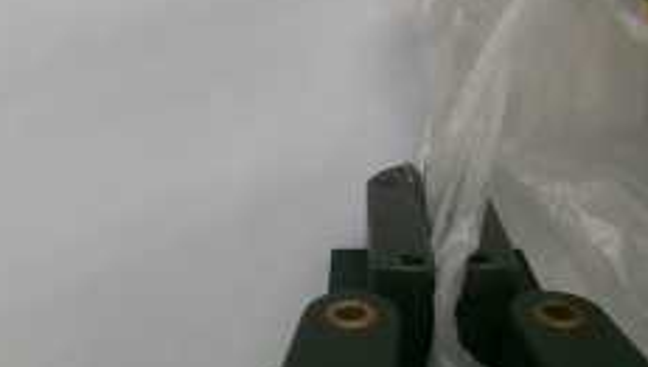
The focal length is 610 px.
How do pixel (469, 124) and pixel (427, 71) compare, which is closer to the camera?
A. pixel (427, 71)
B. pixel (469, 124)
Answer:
B
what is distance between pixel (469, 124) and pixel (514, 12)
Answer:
23 mm
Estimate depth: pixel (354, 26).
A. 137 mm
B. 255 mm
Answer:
A
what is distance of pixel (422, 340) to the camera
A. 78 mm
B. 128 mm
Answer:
A
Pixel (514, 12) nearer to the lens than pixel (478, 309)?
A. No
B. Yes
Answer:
A
